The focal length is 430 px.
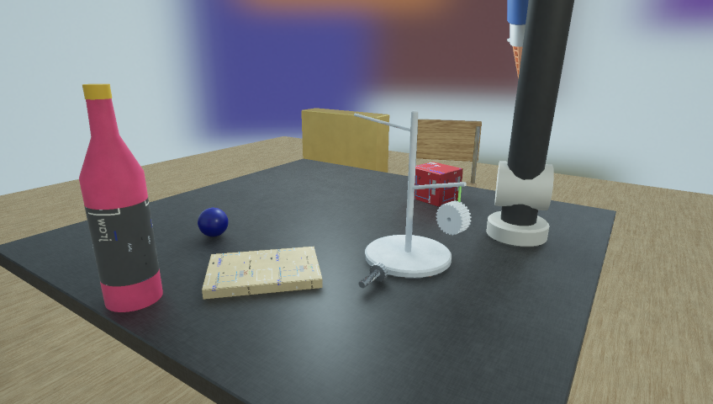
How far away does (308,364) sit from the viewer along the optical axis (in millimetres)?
497

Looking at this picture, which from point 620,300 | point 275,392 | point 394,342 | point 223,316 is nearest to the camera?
point 275,392

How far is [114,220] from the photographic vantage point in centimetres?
55.3

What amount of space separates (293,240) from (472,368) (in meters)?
0.439

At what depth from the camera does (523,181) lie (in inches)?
30.76

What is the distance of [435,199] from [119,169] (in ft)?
2.236

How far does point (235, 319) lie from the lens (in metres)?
0.580

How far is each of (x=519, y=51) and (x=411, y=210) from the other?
55.6 cm

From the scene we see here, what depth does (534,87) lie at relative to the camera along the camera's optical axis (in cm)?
70.6

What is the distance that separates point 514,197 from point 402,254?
240mm

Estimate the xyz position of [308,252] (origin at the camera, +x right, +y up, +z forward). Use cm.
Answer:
(-8.2, -8.6, 74.4)

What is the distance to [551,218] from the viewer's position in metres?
0.951

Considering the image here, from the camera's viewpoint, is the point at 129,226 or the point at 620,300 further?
the point at 620,300

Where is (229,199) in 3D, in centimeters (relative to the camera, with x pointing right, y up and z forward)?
(-31.3, 0.7, 106.5)

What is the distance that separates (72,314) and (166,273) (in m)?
1.866

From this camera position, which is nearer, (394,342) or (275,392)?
(275,392)

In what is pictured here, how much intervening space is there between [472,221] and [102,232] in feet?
2.254

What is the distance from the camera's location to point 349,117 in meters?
2.212

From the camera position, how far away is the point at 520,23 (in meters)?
0.944

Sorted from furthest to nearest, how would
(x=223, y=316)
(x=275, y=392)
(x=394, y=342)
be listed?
(x=223, y=316), (x=394, y=342), (x=275, y=392)

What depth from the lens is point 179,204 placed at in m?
1.026

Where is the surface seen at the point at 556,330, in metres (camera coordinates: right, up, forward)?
(0.260, -0.167, 0.561)
